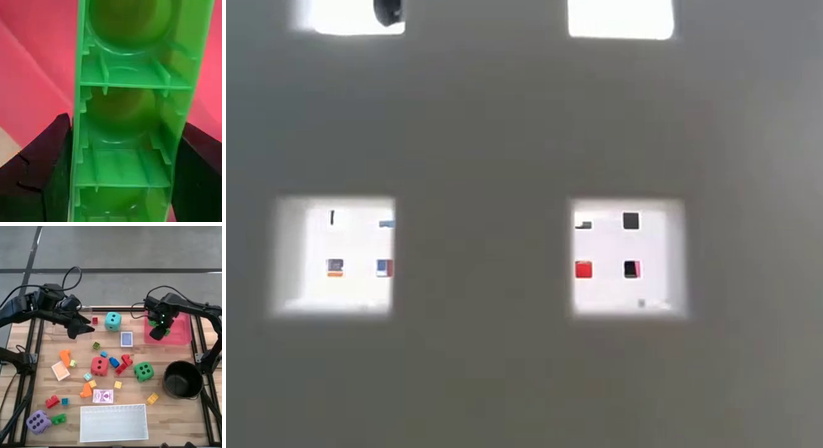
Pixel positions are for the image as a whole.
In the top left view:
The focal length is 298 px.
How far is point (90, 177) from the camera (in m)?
0.09
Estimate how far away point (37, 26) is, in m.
0.18
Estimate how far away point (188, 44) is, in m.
0.09
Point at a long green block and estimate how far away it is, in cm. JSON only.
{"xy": [146, 55], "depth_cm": 9.6}
